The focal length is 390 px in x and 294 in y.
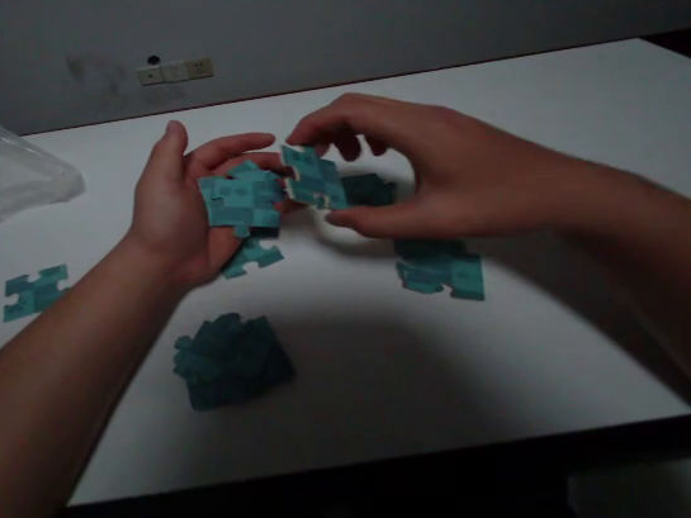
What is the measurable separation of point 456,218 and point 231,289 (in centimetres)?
17.7

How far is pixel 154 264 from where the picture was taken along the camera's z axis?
0.761 ft

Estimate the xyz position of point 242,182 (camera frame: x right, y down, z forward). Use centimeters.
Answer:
(-7.1, -7.0, 27.4)

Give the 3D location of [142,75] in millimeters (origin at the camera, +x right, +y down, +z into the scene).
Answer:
(-614, -746, 1000)

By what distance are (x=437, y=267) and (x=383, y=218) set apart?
0.12 metres

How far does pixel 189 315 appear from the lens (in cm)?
29.2

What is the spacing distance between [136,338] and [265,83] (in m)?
1.26

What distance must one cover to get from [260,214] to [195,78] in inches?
44.89

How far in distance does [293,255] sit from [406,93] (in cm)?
35.0

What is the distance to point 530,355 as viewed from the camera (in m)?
0.31

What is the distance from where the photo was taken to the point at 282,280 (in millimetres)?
318

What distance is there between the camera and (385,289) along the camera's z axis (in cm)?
32.4

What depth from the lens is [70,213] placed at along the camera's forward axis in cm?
33.4

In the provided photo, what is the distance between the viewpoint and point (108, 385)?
0.781 ft

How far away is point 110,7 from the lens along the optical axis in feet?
2.62

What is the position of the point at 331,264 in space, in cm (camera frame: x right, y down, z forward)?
(-1.1, 0.6, 33.1)

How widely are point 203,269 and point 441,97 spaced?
43.6 centimetres

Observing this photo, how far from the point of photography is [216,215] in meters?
0.27
